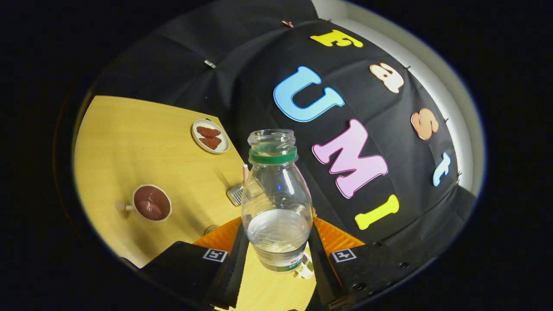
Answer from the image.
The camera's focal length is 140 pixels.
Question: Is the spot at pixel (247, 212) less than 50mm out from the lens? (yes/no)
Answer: no

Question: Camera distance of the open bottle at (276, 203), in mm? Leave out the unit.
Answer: 91

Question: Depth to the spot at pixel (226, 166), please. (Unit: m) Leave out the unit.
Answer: 0.605

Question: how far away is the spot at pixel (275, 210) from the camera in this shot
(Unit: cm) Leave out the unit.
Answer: 9.2

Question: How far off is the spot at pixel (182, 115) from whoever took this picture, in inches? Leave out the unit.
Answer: 21.2

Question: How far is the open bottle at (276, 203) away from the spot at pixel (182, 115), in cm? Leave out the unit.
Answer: 71.1

